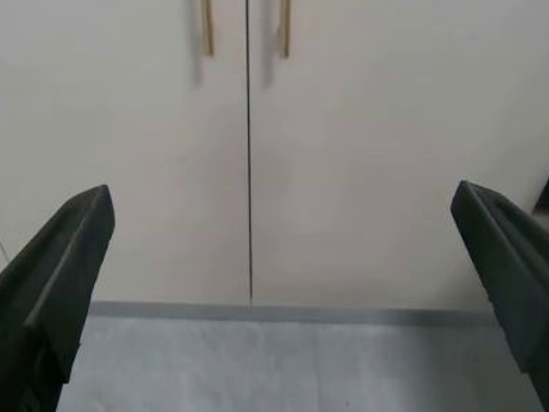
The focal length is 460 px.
The z-distance from the camera to point (x=390, y=278) is 787 millimeters.
The z-distance from the camera to point (x=247, y=202) is 680 millimeters.
In this image, the depth of point (x=209, y=387) is roughly 836 millimeters.
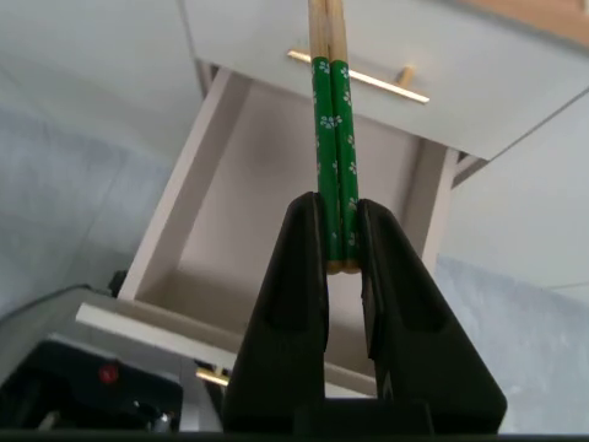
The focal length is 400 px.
The z-distance from the camera to point (x=569, y=42) is 339 millimeters.
The z-distance from the camera to point (x=542, y=334) is 1041 millimeters.
In this image, the depth of point (x=329, y=220) is roughly 128 millimeters.
